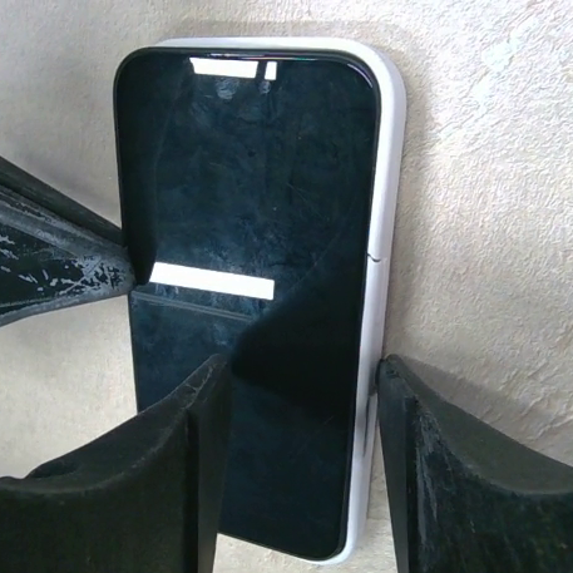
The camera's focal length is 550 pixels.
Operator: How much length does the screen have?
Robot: 5.9 in.
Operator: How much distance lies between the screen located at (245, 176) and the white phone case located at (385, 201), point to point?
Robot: 1.4 in.
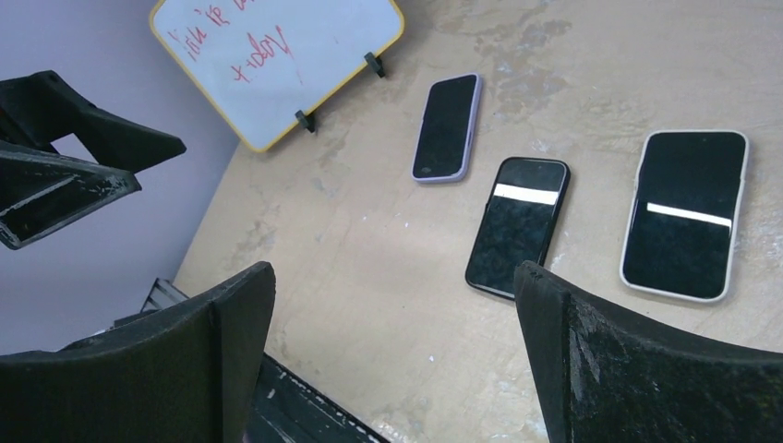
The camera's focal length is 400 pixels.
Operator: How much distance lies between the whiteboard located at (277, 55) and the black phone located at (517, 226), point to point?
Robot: 18.6 in.
